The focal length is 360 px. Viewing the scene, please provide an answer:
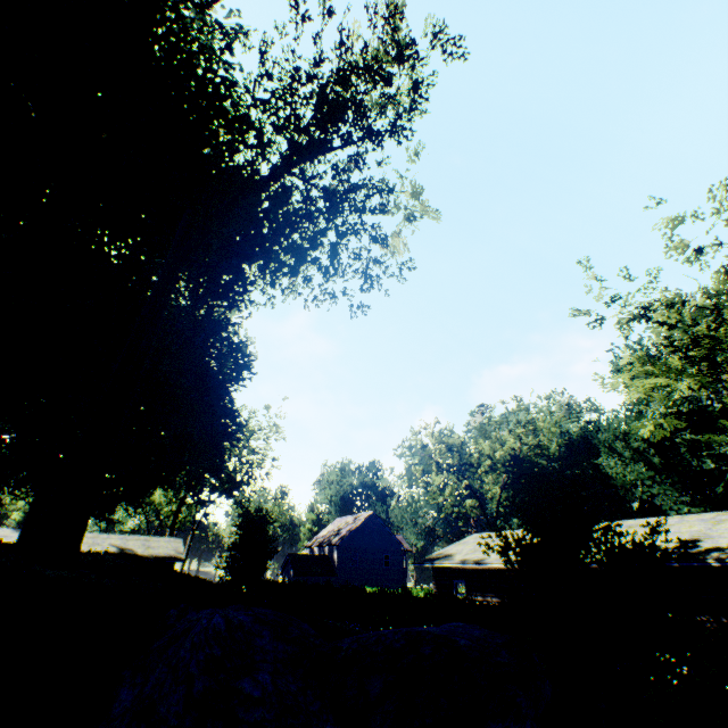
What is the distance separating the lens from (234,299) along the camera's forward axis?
2202 cm

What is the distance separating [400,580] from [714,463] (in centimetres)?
4118

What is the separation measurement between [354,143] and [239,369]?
2046 centimetres

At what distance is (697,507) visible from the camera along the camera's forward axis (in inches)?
1876

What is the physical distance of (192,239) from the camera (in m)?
11.5

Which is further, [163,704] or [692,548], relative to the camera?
[692,548]

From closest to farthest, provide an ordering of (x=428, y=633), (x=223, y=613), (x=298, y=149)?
(x=223, y=613) → (x=428, y=633) → (x=298, y=149)

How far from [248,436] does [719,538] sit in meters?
47.2

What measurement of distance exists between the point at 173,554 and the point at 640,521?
3812 centimetres

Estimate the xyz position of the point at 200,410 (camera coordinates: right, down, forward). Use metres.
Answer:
(-11.65, 3.29, 25.97)

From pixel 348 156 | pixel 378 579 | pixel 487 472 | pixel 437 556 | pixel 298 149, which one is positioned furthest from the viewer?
pixel 378 579

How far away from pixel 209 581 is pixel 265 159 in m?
11.2

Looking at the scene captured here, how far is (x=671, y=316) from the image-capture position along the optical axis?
23.3 meters

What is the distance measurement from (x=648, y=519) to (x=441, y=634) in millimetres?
20421

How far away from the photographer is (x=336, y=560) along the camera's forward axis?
46094 mm

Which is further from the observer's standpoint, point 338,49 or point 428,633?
point 338,49

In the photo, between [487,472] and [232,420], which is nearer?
[232,420]

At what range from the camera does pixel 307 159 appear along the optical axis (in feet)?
35.2

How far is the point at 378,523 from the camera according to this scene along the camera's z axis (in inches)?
2009

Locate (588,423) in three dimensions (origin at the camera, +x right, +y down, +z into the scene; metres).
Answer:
(42.51, 11.30, 68.88)

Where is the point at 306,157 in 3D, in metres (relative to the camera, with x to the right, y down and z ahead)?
(-1.70, -6.10, 10.76)

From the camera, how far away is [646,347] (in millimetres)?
62500

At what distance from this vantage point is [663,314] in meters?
24.5
